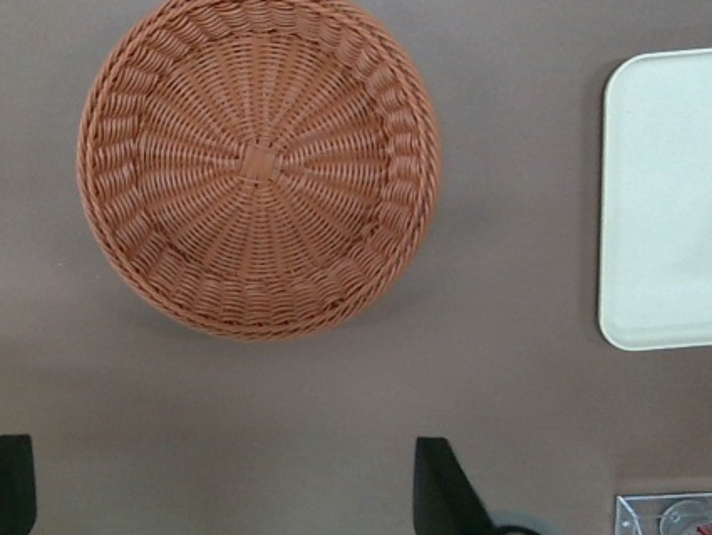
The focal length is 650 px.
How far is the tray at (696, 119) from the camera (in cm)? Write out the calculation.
Physical size ≈ 26.5 cm
Edges: (703, 51), (703, 344)
Size in pixels = 344 − 51 = 293 px
Distance from the camera = focal length × physical size / size in pixels = 650 × 26.5 / 293 = 58.8 cm
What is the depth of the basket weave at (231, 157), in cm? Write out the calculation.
Physical size ≈ 28.9 cm
Edges: (77, 157), (438, 157)
Size in pixels = 438 − 77 = 361 px
Distance from the camera = focal length × physical size / size in pixels = 650 × 28.9 / 361 = 52.0 cm
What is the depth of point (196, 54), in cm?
54.5
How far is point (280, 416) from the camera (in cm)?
63.4
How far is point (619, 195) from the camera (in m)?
0.571
